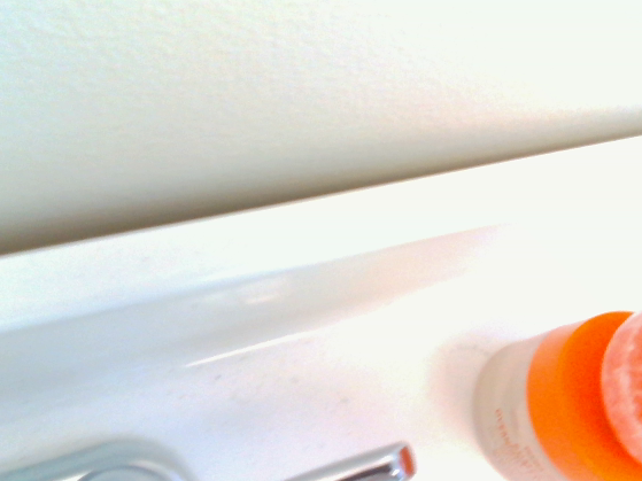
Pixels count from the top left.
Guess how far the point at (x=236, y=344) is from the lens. 9.6 inches.
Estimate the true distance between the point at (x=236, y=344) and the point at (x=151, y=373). 1.2 inches.
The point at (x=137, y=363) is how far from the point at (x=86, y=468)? 1.4 inches.
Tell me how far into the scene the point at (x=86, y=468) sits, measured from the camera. 8.6 inches.
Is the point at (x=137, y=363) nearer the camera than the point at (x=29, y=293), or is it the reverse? The point at (x=29, y=293).
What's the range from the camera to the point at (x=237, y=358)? 9.6 inches.
